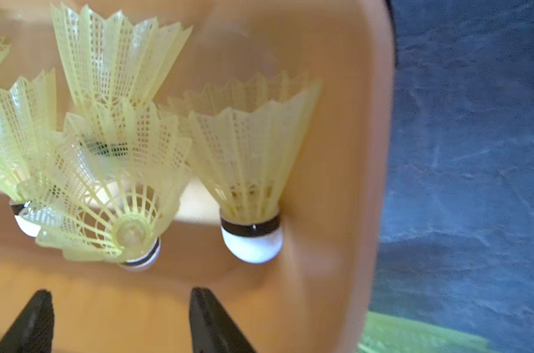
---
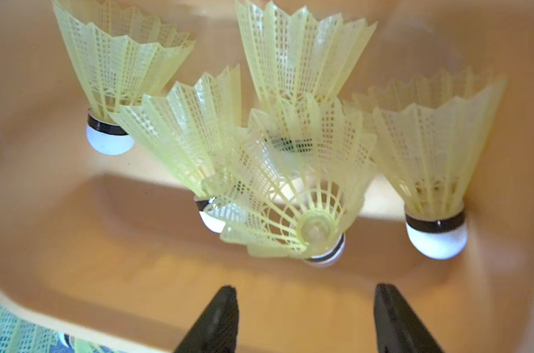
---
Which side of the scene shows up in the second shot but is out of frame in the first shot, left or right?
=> left
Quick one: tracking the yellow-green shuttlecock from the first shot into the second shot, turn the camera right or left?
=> right
